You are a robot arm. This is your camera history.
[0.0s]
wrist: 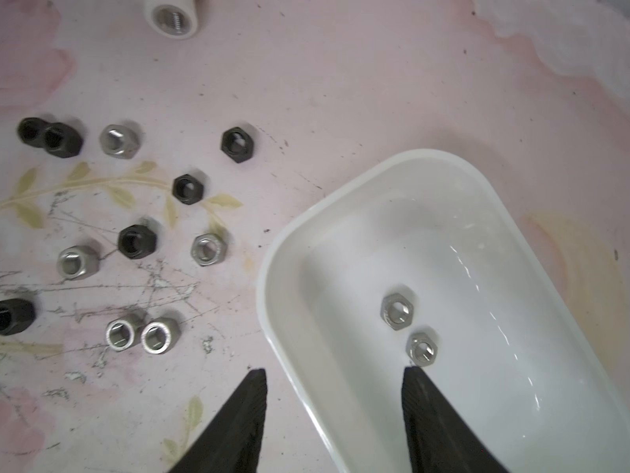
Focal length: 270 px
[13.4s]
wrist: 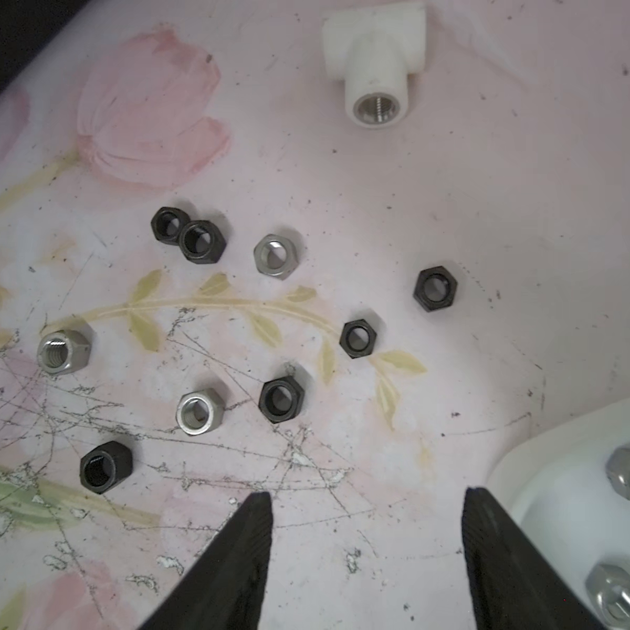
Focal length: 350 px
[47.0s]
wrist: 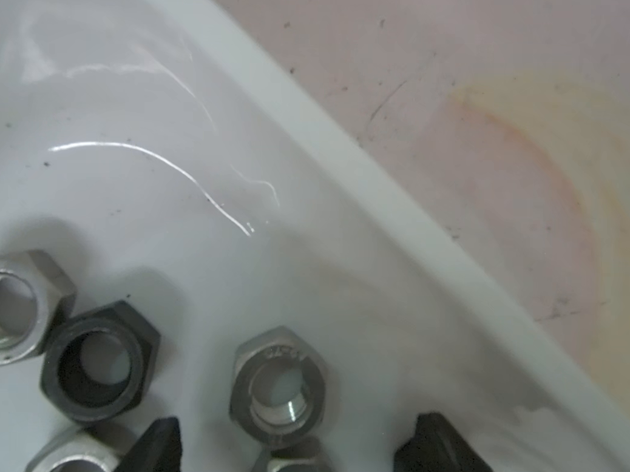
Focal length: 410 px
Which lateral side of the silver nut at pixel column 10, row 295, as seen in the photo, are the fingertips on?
Right
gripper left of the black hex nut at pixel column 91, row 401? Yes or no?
No
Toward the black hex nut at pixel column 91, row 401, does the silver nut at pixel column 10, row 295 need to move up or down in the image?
Down
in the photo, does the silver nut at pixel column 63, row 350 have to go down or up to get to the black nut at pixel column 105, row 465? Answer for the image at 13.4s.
Down
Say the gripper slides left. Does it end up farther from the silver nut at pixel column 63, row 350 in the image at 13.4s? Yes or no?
No
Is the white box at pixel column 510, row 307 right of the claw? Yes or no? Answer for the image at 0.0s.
Yes
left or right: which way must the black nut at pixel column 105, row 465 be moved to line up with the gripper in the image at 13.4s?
Right
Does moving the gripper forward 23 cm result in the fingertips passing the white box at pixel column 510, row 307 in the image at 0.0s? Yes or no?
Yes
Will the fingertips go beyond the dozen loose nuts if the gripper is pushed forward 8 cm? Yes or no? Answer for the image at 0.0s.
No
